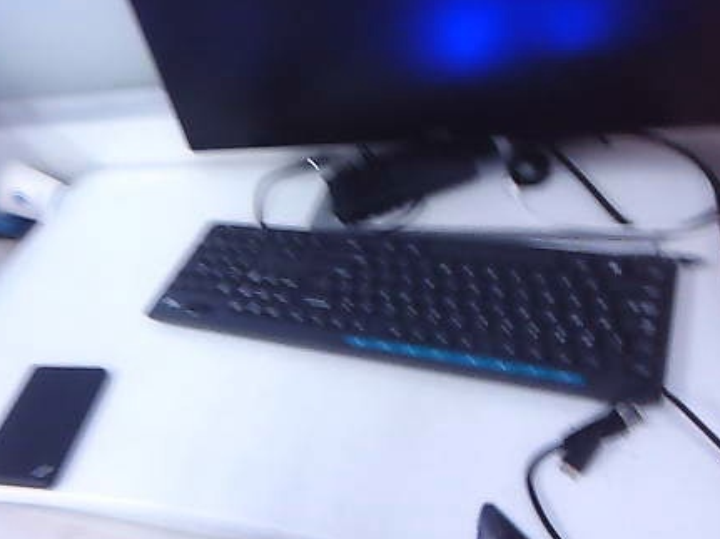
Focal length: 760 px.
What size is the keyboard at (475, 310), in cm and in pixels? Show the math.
Real span ≈ 42.8 cm
Opposite edges: (175, 277), (668, 332)
Apparent span = √((668 − 175)² + (332 − 277)²) = 496 px
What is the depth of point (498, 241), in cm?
65.9
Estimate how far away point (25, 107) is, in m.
0.998
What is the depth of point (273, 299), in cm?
68.7
